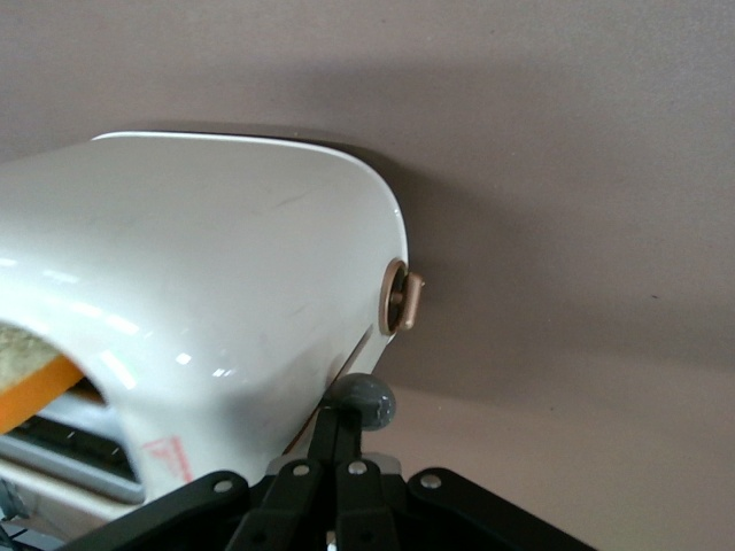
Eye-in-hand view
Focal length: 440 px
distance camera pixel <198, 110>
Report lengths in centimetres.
26.3 centimetres

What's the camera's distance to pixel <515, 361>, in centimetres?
26.8 centimetres

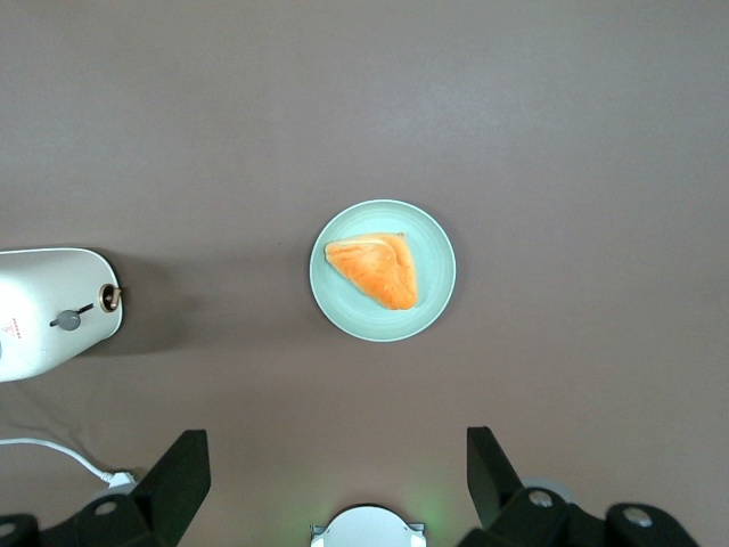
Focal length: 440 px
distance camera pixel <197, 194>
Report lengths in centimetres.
60.1 centimetres

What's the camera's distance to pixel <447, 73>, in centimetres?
56.5 centimetres

